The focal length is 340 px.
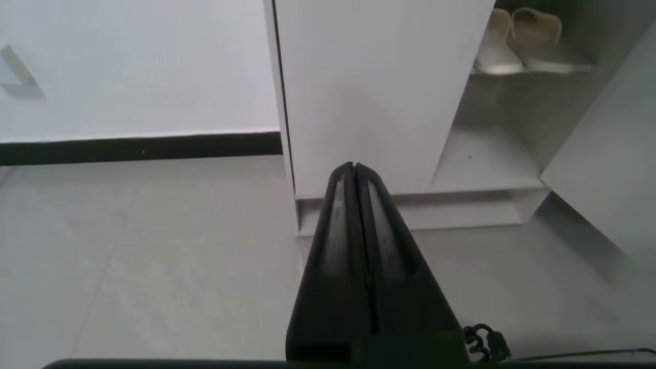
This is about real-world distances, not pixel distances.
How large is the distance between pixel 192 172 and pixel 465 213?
0.771 meters

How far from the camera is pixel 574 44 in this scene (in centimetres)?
66.0

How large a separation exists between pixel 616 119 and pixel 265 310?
762 mm

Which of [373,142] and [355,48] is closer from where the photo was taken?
[355,48]

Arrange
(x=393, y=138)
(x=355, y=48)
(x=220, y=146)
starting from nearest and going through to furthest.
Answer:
1. (x=355, y=48)
2. (x=393, y=138)
3. (x=220, y=146)

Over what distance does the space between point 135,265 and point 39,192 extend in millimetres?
418

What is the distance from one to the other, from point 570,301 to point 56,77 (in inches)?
51.51

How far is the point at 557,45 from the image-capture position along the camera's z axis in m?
0.634

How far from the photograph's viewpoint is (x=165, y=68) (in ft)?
2.640

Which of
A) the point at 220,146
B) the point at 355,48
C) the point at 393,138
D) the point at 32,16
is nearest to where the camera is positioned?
the point at 355,48

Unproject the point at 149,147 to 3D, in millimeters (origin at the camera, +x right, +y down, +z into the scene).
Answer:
(-507, -115, 969)

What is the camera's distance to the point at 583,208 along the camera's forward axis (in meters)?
0.681

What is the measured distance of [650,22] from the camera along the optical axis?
510mm

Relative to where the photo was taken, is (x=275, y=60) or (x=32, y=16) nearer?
(x=275, y=60)

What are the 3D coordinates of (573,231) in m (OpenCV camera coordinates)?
(0.648, 0.116, 0.865)

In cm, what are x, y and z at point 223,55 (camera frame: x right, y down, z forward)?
(-23.7, -30.8, 79.0)

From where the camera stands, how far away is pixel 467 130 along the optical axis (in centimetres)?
85.5

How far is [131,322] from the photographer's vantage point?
0.717 meters

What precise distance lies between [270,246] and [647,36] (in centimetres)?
80.2

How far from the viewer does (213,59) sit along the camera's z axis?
31.38 inches

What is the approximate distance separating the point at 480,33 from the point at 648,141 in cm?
36.7

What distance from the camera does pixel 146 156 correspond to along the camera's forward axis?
994 mm
